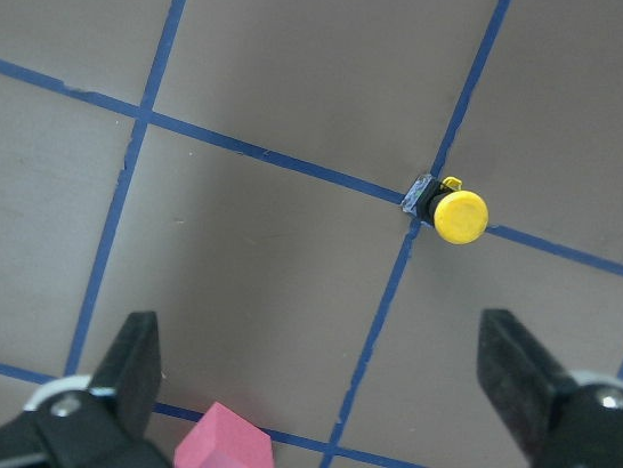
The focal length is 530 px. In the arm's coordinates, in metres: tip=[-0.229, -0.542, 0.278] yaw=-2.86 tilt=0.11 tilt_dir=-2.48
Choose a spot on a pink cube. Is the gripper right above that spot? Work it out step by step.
Pink cube: at (223, 440)
Going straight down, the gripper lands at: (268, 184)
Gap right in the image ~ -0.041 m
Gap up in the image ~ -0.197 m
Image right, in the arm's axes = (cos(yaw), sin(yaw)) = (cos(-2.86), sin(-2.86)) = (-0.961, -0.278)
Image up, in the arm's axes = (-sin(yaw), cos(yaw)) = (0.278, -0.961)
Move = gap right * image right + gap up * image up = -0.041 * (-0.961, -0.278) + (-0.197) * (0.278, -0.961) = (-0.015, 0.201) m
Target = tip + move = (-0.229, -0.542) + (-0.015, 0.201) = (-0.244, -0.341) m
Distance to move = sqrt((-0.015)**2 + 0.201**2) = 0.202 m
Lined up (within 0.02 m)? 0.202 >= 0.02, so no
